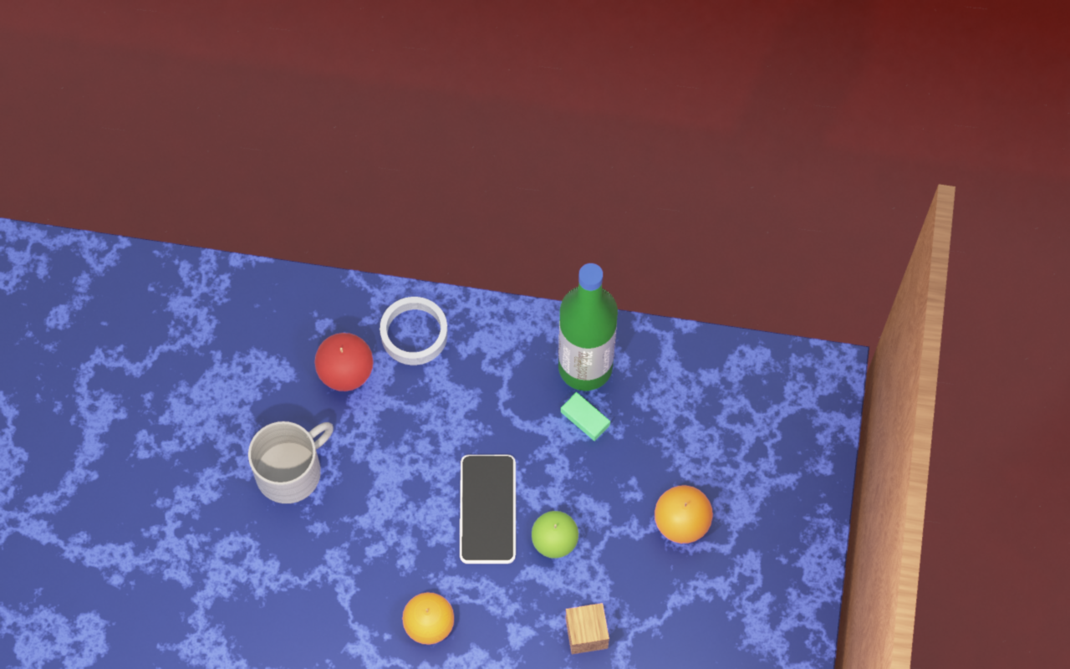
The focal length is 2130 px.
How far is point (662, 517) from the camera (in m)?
2.813
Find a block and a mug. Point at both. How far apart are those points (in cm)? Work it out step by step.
Block: at (585, 416), depth ~ 290.9 cm
Mug: at (287, 460), depth ~ 290.0 cm
Offset in the image plane ~ 41.1 cm
Depth offset = 290.9 - 290.0 = 0.9 cm
Total distance = sqrt(offset in the image plane**2 + depth offset**2) = sqrt(41.1**2 + 0.9**2) = 41.1 cm
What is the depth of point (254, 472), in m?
2.818
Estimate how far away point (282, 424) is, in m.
2.845
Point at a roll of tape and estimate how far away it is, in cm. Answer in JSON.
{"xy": [409, 306], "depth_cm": 298.2}
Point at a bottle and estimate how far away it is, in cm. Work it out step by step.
Pixel: (587, 332)
Edge pixels: (559, 326), (615, 327)
Span in the image = sqrt((615 - 559)**2 + (327 - 326)**2) = 56 px
Physical span ~ 7.3 cm
Distance from the camera = focal length * physical span / span in the image = 2130 * 7.3 / 56 = 277.7 cm
